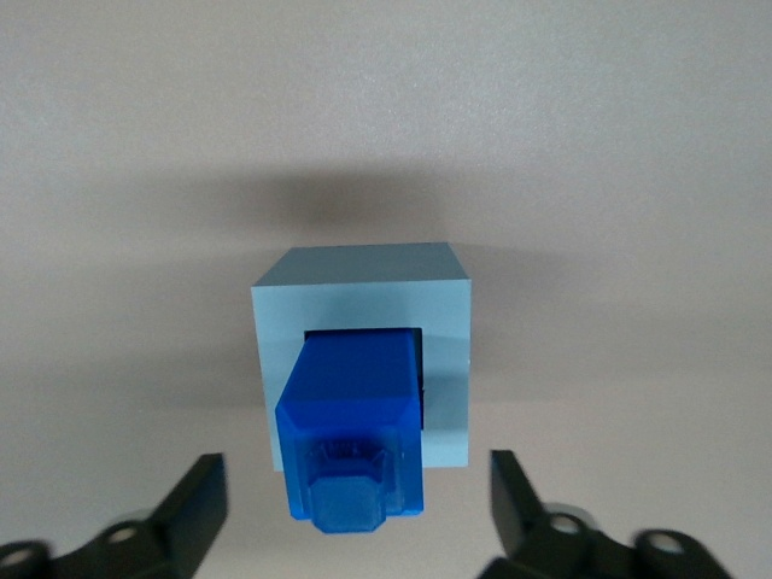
The breadth of the small bright blue plastic block is about 1.7 in.
From the lens, the small bright blue plastic block is about 5.5 in away.
